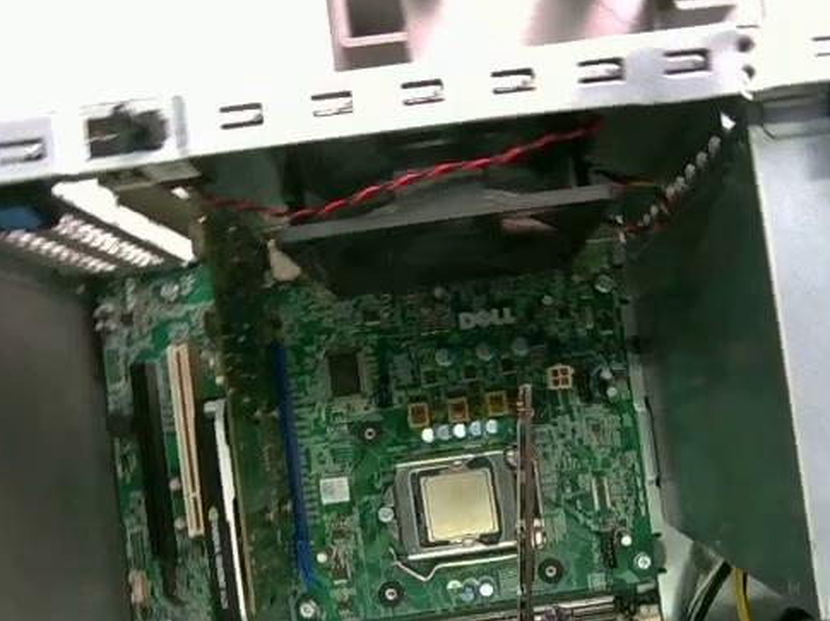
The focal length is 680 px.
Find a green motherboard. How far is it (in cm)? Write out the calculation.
Location: (349, 423)
Opposite edges: (121, 508), (640, 449)
Size in pixels = sqrt((640 - 121)^2 + (508 - 449)^2) = 522 px
True size: about 24.4 cm
Distance from the camera = focal length * true size / size in pixels = 680 * 24.4 / 522 = 31.8 cm
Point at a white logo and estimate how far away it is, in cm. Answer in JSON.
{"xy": [492, 317], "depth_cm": 32.1}
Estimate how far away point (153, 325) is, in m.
0.318
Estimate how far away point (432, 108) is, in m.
0.164
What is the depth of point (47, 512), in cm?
26.7
